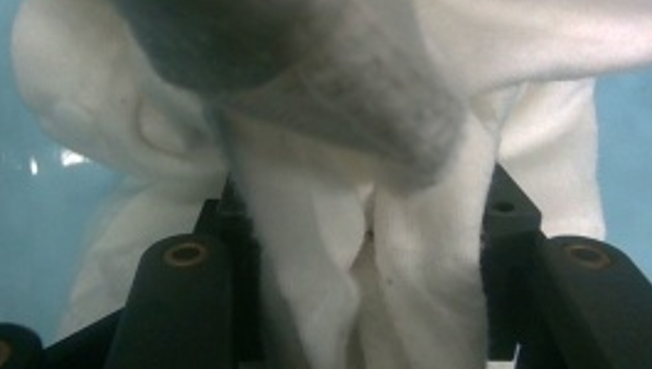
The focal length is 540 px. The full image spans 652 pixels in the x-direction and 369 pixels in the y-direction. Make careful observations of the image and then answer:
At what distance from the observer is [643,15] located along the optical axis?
77mm

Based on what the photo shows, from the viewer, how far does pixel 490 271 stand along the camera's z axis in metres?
0.078

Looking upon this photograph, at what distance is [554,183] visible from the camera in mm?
110

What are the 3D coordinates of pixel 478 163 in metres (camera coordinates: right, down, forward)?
(0.022, -0.003, 0.079)

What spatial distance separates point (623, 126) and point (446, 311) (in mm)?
104

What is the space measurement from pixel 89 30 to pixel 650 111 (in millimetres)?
145

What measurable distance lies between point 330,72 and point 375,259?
0.028m

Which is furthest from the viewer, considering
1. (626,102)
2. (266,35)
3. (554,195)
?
(626,102)

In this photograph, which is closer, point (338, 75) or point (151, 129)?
point (338, 75)

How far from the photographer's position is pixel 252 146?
0.072 metres

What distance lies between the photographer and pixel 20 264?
126 mm

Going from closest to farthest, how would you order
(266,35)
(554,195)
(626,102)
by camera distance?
1. (266,35)
2. (554,195)
3. (626,102)

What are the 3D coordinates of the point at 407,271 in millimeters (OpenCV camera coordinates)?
(11, 12, 76)

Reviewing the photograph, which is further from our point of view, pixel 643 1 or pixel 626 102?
pixel 626 102

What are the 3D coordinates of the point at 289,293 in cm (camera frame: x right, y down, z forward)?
(-0.5, 1.5, 7.2)

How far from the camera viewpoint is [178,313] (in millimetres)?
63

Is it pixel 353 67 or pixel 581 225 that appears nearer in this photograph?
pixel 353 67

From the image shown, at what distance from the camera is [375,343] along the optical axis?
7.6 cm

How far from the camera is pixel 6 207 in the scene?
0.128 m

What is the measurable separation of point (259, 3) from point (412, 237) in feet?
0.125

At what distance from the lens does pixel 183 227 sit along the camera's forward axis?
0.337ft

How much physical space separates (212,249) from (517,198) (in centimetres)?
4.7

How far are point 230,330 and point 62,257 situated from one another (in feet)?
0.278
